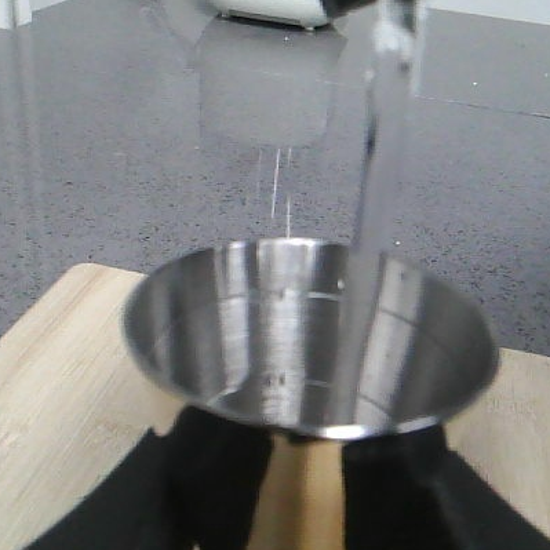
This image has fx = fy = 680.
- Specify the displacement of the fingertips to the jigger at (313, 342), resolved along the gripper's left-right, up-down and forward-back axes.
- 0.1 inches right, then 0.8 inches up, then 0.0 inches back
